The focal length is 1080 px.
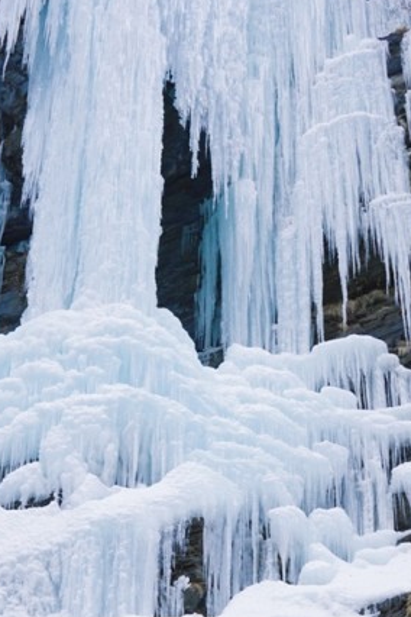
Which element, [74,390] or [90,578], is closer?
[90,578]

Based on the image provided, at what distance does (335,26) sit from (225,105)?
7.26ft

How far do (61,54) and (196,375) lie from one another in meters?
5.80

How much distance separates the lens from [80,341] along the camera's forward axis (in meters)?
11.6

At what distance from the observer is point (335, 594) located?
29.8 ft

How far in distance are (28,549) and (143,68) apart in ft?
25.3

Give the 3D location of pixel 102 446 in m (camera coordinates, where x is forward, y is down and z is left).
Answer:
(10.51, 1.35, 1.02)

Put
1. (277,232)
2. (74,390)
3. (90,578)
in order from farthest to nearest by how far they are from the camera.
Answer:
1. (277,232)
2. (74,390)
3. (90,578)

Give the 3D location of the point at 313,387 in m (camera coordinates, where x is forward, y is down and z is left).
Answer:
(12.33, 0.90, -1.22)

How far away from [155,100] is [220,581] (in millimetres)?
7371

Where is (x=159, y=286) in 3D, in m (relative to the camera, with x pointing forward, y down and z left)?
(15.60, -0.32, 0.67)

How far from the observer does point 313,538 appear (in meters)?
9.85

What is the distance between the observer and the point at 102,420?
1065 centimetres

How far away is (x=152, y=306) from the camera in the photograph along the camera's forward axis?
43.1ft

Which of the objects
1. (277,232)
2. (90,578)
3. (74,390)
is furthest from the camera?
(277,232)

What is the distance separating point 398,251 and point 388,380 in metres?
1.85

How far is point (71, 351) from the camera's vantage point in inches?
455

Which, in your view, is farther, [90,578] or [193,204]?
[193,204]

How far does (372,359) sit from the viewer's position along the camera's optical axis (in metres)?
12.5

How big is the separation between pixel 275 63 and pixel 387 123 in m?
2.18

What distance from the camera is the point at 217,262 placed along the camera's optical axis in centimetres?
1501

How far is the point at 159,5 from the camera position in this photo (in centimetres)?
1526

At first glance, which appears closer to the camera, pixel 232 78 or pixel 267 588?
pixel 267 588
